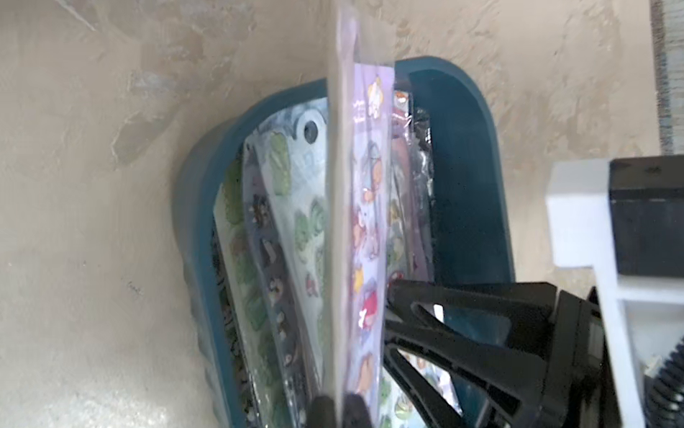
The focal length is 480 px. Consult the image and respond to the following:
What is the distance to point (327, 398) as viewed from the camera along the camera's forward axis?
8.8 cm

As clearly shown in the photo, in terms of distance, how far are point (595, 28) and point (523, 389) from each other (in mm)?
343

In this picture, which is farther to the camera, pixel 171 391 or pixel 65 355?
pixel 171 391

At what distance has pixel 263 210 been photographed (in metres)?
0.203

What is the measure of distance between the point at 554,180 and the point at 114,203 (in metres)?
0.174

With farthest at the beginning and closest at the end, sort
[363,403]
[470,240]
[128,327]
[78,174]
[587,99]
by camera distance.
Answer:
[587,99] > [470,240] > [128,327] > [78,174] > [363,403]

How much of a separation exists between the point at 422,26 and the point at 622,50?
27.0 cm

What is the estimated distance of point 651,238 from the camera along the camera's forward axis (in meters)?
0.156

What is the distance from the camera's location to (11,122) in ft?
0.587

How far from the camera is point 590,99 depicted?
1.378 feet

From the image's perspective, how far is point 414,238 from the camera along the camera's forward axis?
0.285 metres

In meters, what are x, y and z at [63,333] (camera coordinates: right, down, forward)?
(-0.112, 0.043, 0.202)

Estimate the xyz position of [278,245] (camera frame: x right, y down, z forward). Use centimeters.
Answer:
(-2.7, 1.1, 20.8)

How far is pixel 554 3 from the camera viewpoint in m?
0.372

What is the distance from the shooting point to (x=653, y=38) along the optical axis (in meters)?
0.515

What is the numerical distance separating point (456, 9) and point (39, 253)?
0.873 feet

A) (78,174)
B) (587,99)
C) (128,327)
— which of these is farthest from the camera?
(587,99)

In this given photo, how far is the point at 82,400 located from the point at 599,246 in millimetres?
207

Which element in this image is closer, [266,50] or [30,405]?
[30,405]

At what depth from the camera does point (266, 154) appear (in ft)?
0.639

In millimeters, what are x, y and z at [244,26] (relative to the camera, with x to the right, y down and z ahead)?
(-48, -86, 224)

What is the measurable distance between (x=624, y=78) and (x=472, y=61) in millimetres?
227

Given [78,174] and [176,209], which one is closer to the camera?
[78,174]
